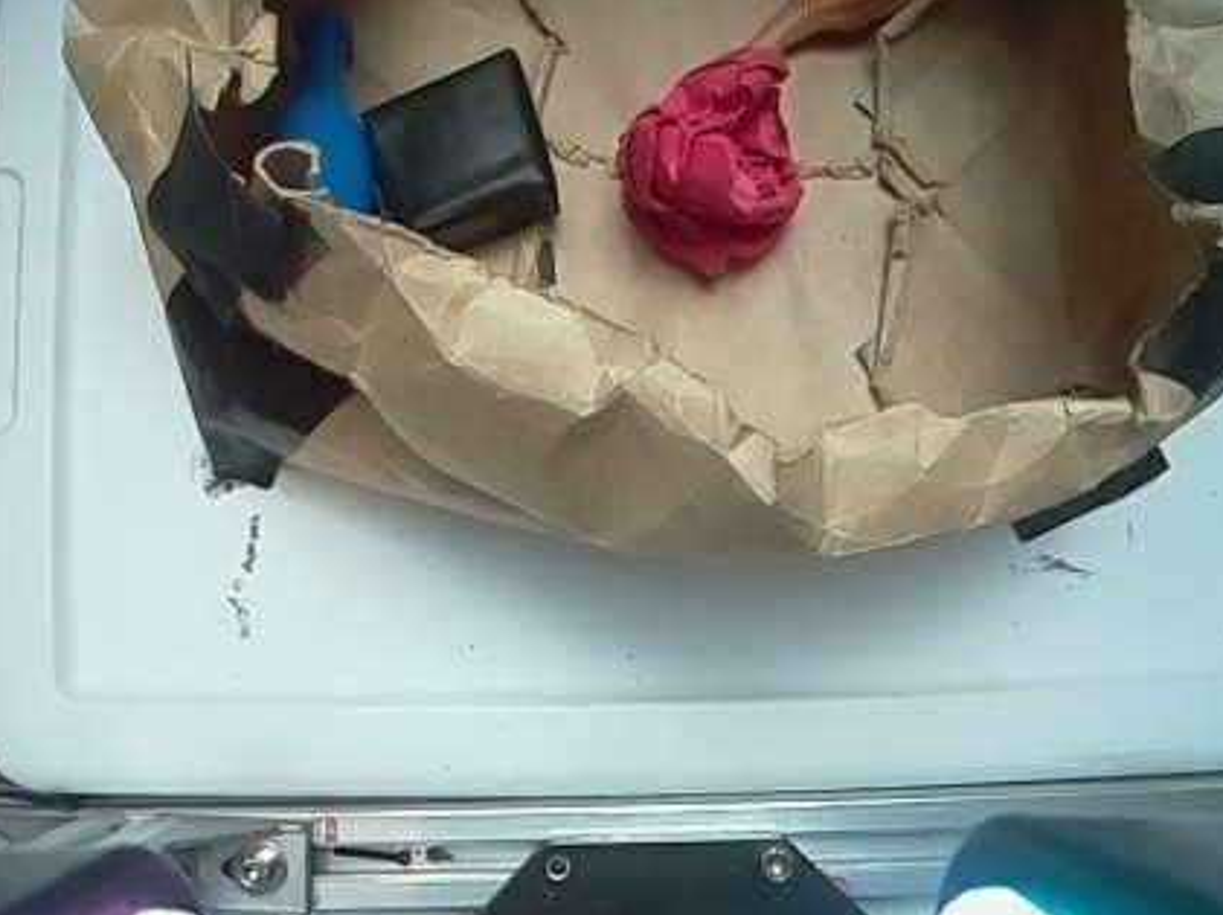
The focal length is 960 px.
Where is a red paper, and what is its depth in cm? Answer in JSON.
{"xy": [710, 172], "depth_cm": 24.7}
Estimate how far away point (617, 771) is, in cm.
27.2
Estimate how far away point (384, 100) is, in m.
0.285
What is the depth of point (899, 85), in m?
0.283
